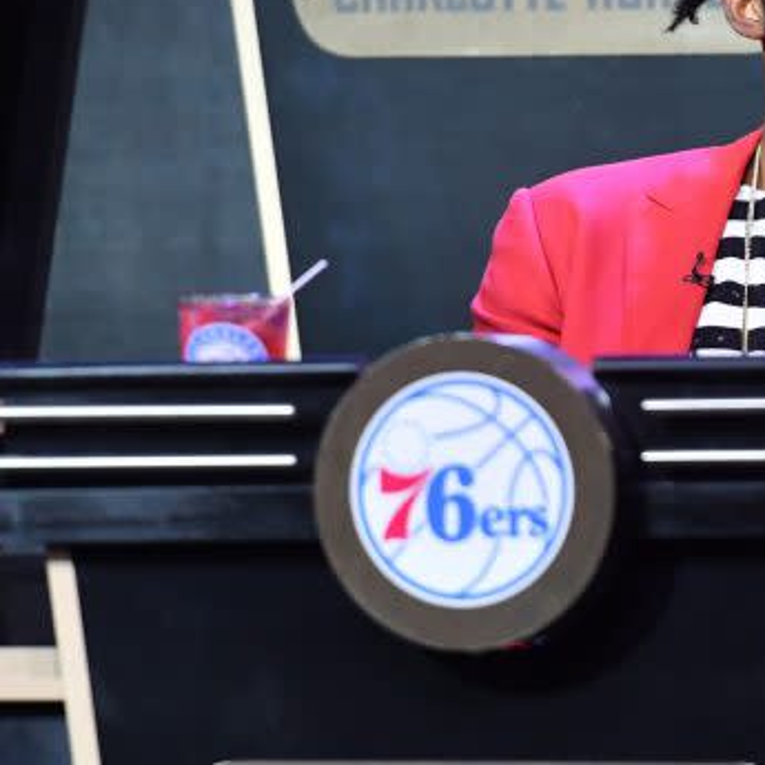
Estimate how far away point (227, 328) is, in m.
5.687
